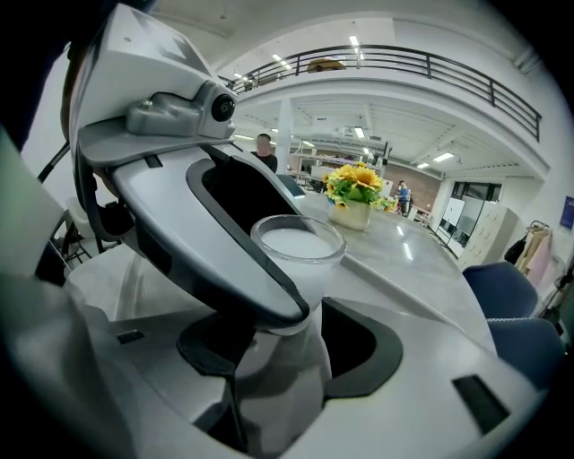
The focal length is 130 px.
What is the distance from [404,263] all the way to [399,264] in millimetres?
19

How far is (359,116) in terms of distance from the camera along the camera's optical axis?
2524 millimetres

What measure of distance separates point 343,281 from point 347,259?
0.110 ft

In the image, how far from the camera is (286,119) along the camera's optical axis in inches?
93.13

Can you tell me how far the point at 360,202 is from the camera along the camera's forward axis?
1.088 ft

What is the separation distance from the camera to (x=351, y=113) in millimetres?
2506

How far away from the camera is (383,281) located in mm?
137

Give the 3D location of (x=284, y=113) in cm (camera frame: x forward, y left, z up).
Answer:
(231.1, 6.5, 248.2)

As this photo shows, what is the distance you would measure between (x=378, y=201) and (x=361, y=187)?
1.99 inches

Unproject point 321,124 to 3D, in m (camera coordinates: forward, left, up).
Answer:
(2.033, -0.608, 1.942)

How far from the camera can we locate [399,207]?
3994 millimetres

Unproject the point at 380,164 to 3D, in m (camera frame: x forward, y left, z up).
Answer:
(1.841, -1.531, 1.105)

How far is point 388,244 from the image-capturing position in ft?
1.014

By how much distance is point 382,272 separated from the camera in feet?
0.664

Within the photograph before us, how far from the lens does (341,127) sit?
2.166 meters

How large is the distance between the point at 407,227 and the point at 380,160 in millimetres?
2037

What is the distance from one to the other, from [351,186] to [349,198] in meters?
0.032
